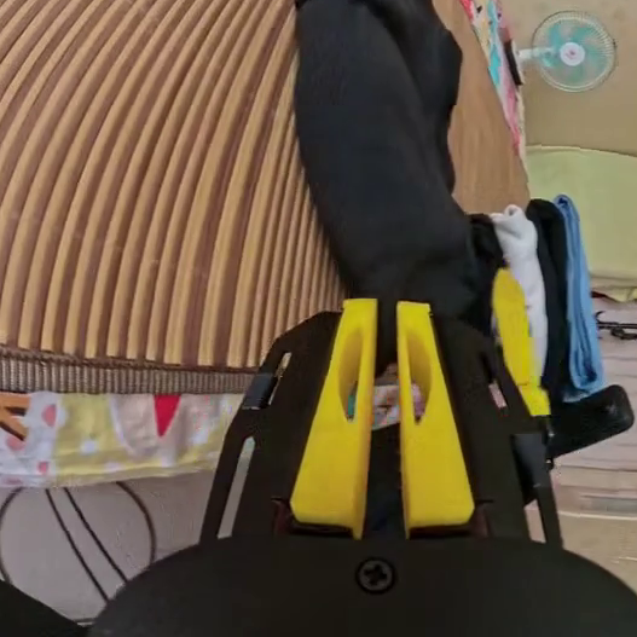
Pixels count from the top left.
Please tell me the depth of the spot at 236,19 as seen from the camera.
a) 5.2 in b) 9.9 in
a) 5.2 in
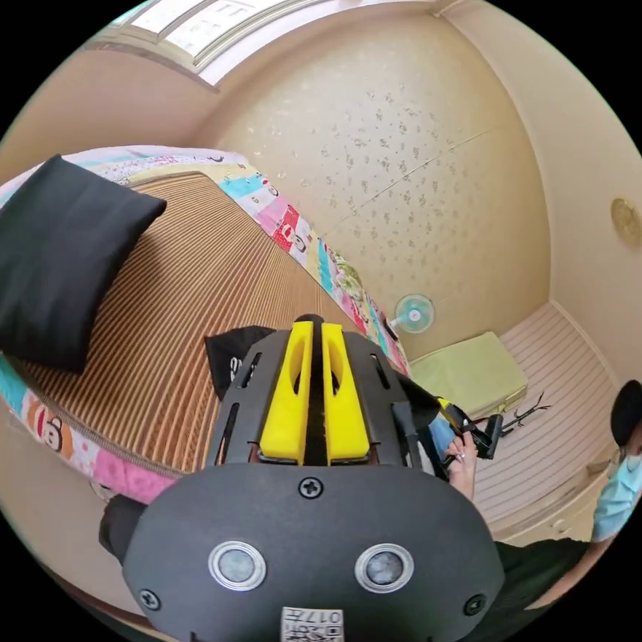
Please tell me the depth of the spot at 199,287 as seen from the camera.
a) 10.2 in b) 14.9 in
b) 14.9 in
